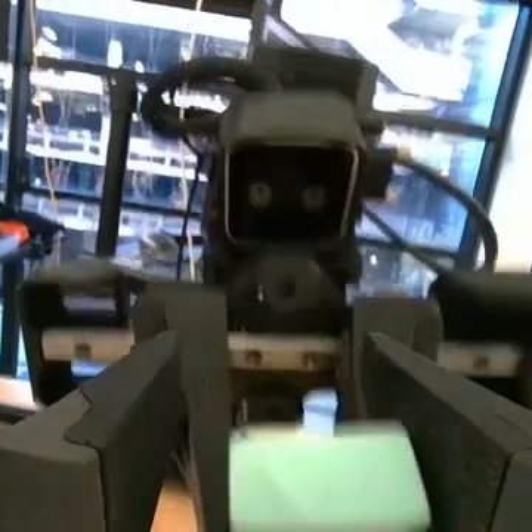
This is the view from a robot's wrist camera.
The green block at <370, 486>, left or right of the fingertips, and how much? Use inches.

Right by 0.4in

